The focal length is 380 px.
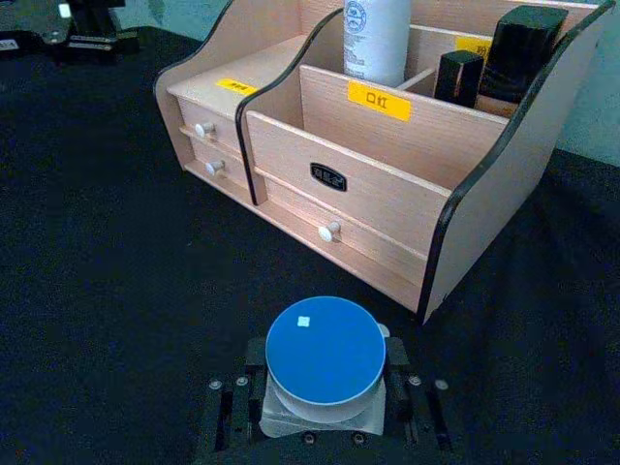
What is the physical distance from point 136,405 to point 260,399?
0.120 metres

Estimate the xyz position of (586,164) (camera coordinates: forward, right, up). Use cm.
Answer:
(34.1, 25.2, 6.2)

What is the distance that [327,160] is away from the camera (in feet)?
0.772

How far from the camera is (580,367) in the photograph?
0.207 meters

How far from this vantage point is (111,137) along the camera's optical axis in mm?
453

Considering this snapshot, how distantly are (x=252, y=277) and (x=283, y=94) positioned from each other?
0.140 m

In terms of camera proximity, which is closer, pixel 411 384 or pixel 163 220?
pixel 411 384

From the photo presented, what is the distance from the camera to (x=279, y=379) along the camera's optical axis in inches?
5.57

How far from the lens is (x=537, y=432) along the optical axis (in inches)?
7.30

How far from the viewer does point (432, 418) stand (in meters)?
0.128

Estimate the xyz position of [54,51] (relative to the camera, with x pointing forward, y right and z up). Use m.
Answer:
(0.336, -0.225, 0.161)

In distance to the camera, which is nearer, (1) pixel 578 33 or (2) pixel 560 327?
(1) pixel 578 33

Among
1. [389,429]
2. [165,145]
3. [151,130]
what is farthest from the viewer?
[151,130]

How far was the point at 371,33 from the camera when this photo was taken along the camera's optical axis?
9.62 inches

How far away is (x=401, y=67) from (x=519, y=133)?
0.333 ft

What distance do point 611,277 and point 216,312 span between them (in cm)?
26.1

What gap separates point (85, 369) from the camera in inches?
9.11

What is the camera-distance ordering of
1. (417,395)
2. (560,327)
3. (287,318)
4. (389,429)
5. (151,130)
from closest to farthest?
(417,395) → (287,318) → (389,429) → (560,327) → (151,130)

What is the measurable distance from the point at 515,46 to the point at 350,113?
0.112 metres

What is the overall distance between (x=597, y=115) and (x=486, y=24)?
0.148 metres

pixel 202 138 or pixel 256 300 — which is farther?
pixel 202 138

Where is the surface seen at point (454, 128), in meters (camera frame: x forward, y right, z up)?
(0.226, 0.088, 0.062)

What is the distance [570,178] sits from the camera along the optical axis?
0.323 meters
